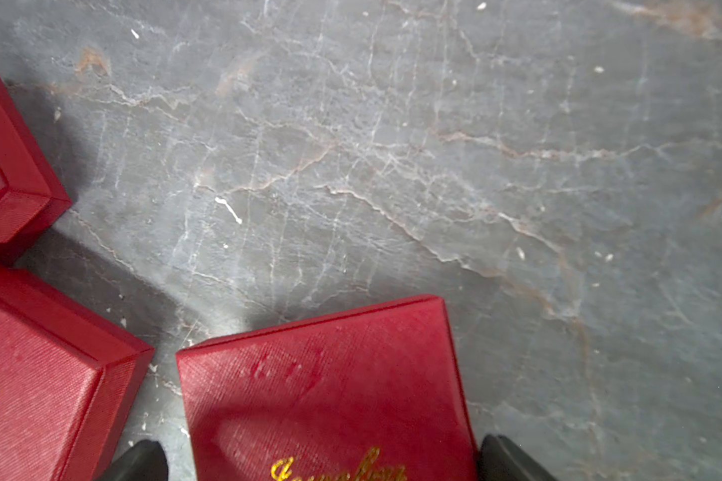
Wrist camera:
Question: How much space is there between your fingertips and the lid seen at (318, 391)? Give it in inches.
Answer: 0.7

